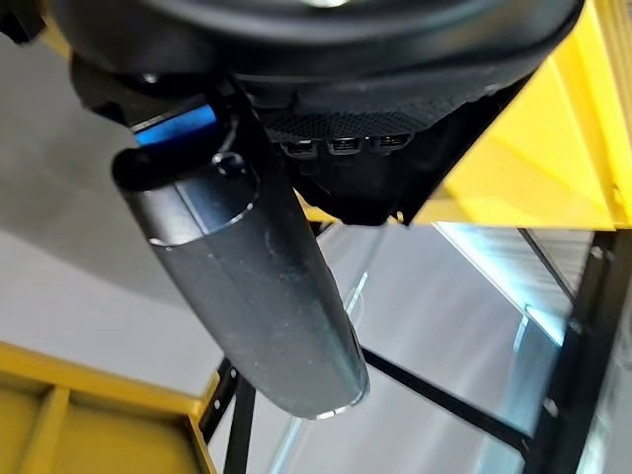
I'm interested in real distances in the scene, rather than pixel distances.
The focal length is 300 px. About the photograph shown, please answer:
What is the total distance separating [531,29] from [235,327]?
0.217 feet

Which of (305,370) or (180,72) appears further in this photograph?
(305,370)

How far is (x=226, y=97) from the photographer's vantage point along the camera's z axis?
4.7 cm

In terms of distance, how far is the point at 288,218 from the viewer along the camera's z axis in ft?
0.18

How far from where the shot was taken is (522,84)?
0.223 feet

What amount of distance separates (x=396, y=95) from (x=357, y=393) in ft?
0.23

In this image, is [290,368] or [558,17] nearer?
[558,17]

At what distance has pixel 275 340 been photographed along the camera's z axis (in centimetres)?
6.2

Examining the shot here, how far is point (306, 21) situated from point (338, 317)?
5.4 centimetres

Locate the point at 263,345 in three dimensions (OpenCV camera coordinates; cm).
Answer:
(-1.1, 2.1, 6.3)

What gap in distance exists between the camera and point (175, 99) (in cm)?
4.5

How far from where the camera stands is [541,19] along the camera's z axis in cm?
3.7

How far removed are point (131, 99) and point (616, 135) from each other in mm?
218

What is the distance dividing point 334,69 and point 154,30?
23 millimetres

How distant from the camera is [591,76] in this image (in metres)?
0.13

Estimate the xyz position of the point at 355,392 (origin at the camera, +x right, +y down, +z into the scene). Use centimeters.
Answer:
(1.1, 3.9, 7.8)

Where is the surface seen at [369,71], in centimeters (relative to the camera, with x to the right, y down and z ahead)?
(0.8, -2.5, 4.2)

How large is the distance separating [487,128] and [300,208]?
72 mm

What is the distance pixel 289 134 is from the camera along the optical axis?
62 mm

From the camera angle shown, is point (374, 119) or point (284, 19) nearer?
point (284, 19)

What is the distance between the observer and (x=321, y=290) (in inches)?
2.45
